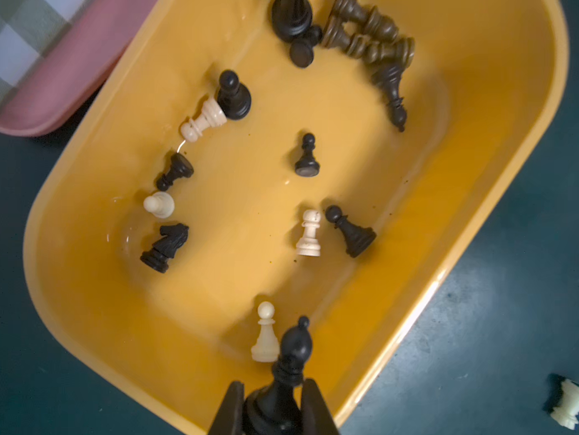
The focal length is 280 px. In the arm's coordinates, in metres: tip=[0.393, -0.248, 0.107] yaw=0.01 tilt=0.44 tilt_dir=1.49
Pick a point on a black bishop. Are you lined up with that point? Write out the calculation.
Black bishop: pixel (290, 350)
Going straight down, the gripper lands at: (271, 402)
Gap right in the picture ~ 0.005 m
Gap up in the picture ~ 0.021 m
Picture right, in the arm's axes = (cos(yaw), sin(yaw)) = (cos(0.01), sin(0.01)) = (1.000, 0.010)
Picture up, in the arm's axes = (-sin(yaw), cos(yaw)) = (-0.010, 1.000)
Move = gap right * picture right + gap up * picture up = 0.005 * (1.000, 0.010) + 0.021 * (-0.010, 1.000) = (0.005, 0.021) m
New position = tip + move = (0.393, -0.248) + (0.005, 0.021) = (0.398, -0.227) m
Length of the move = sqrt(0.005**2 + 0.021**2) = 0.022 m
Lined up (within 0.02 m)? 0.022 >= 0.02, so no
